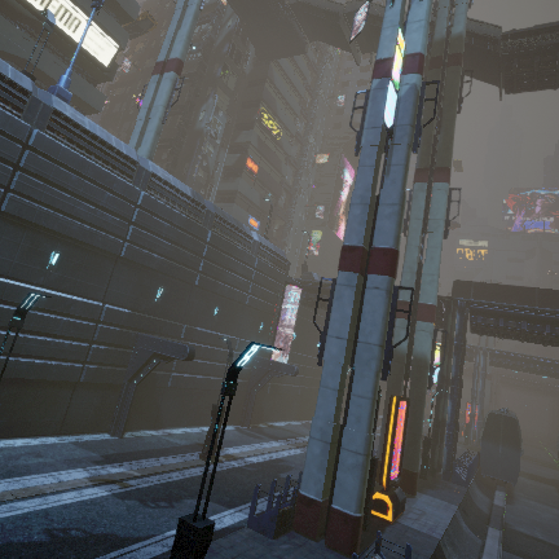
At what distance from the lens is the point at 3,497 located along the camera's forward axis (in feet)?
40.3

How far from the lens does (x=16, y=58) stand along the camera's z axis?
2522 centimetres

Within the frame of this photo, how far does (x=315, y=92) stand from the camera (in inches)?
2375

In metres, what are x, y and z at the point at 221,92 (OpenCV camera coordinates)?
(-6.20, -20.15, 42.10)

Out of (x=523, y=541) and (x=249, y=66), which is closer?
(x=523, y=541)

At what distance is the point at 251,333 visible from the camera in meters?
32.0

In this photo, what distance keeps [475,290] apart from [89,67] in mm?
36385

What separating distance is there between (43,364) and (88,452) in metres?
4.09

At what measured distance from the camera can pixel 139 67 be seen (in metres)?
47.4

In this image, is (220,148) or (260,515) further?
(220,148)

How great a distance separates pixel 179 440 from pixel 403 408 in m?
11.8

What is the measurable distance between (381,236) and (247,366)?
19.0 m

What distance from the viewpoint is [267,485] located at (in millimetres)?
19339

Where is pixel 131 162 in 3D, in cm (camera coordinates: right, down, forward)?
(-772, -614, 2065)

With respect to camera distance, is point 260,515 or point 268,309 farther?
point 268,309

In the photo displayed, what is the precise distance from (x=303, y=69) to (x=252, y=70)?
953 cm

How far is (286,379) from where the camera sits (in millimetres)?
37407

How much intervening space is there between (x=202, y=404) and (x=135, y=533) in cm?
1556

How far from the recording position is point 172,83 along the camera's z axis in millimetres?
25071

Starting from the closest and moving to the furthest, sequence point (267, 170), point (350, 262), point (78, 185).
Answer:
point (350, 262) → point (78, 185) → point (267, 170)

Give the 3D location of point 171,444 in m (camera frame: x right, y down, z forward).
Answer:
(-5.55, 8.23, 22.06)

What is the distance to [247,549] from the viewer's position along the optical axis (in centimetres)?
1310

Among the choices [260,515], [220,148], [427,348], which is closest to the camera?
[260,515]
